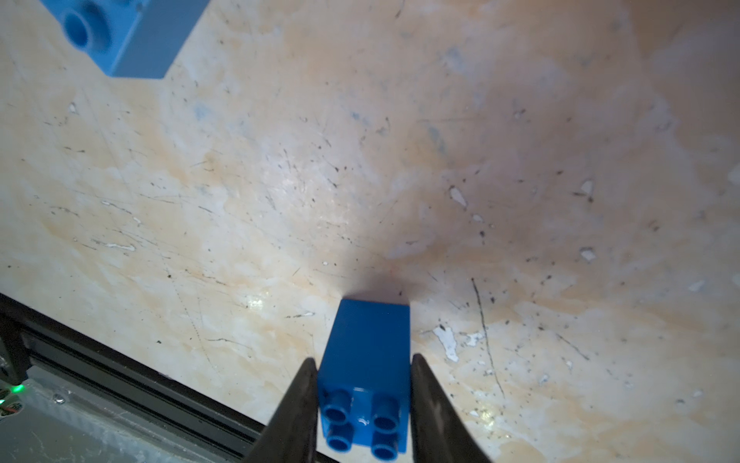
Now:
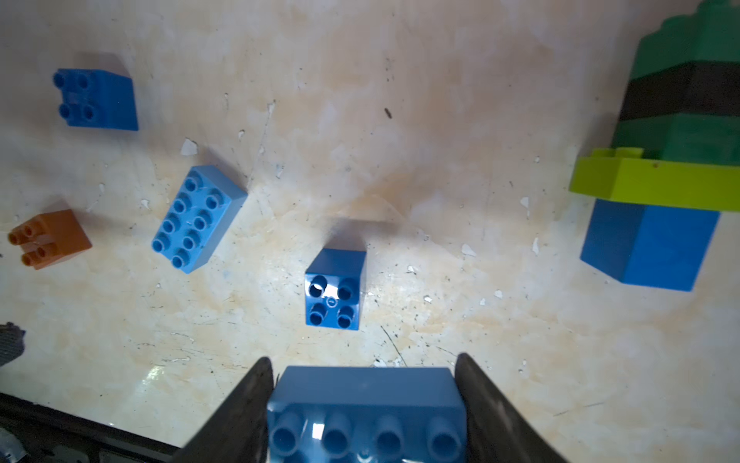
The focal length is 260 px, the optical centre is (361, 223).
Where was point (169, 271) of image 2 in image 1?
[90, 80]
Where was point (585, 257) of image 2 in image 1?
out of view
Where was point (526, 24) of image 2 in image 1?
out of view
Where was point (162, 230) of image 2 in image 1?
out of view
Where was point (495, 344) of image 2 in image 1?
[664, 356]
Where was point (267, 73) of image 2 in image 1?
out of view
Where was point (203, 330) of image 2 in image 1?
[156, 209]
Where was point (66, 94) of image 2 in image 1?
out of view
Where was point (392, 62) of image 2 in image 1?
out of view
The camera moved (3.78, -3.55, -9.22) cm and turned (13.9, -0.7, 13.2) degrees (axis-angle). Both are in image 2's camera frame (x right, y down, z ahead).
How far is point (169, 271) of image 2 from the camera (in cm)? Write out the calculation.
In image 1: (90, 80)
Lens distortion: small, but non-square pixels can throw off triangulation
Depth ≈ 20.2 cm
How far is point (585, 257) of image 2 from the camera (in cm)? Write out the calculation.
In image 1: out of view, so can't triangulate
Depth ≈ 15.8 cm
